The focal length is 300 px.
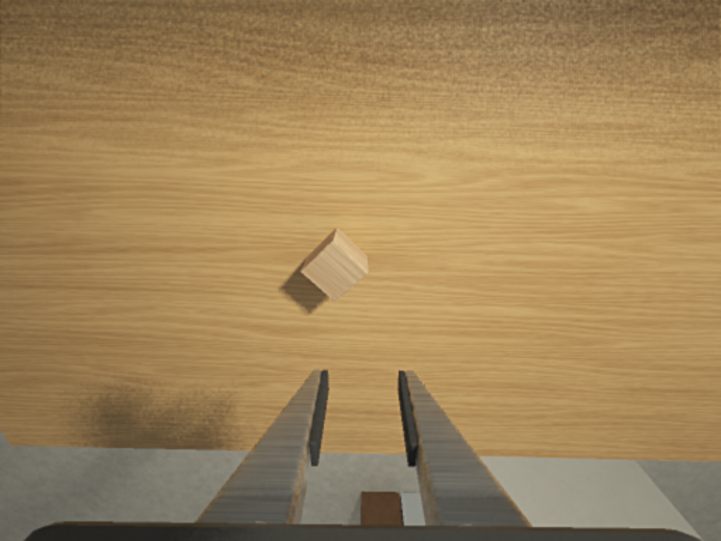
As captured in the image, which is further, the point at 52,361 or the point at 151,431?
the point at 151,431

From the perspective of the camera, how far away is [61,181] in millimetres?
278

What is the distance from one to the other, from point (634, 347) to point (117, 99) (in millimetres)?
574

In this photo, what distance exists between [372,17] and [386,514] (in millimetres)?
2199

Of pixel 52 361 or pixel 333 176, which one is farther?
pixel 52 361

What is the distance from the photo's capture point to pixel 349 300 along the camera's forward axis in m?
0.33

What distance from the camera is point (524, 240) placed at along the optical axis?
29.9 centimetres

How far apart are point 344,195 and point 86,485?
2660 mm

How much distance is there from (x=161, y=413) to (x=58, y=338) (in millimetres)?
146

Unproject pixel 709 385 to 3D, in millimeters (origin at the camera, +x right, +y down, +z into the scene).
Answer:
(426, 140, 370)

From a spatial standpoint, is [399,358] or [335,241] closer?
[335,241]

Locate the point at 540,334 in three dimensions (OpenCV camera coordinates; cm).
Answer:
(20.3, 7.2, 34.2)

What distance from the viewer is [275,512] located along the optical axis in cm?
6.3

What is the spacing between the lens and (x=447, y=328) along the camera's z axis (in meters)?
0.34

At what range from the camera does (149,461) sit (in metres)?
1.76

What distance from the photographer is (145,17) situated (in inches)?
9.08

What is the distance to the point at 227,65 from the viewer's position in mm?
242

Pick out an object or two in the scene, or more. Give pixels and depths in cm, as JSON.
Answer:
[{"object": "block", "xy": [335, 265], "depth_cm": 26.5}]
